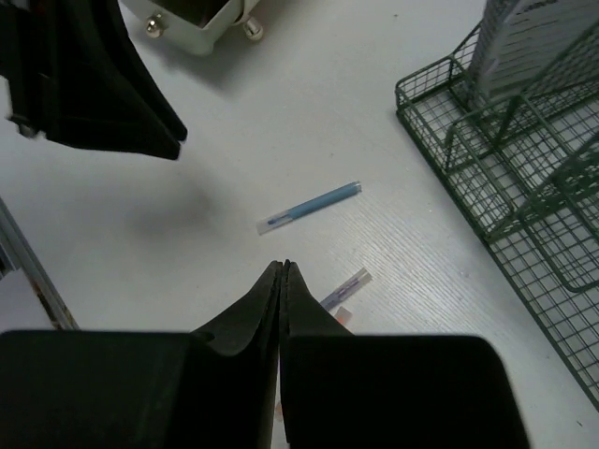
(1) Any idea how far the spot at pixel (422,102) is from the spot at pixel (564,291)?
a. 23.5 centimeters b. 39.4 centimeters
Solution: a.
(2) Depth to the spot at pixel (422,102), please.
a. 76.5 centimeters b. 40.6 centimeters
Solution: b.
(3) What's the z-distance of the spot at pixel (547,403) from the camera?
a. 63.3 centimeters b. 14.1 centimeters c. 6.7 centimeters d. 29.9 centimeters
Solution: d.
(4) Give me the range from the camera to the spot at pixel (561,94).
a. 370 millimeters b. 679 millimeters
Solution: a.
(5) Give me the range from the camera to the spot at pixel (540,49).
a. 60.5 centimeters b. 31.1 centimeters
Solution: b.
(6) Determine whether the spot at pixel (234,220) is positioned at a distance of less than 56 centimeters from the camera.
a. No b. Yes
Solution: b.
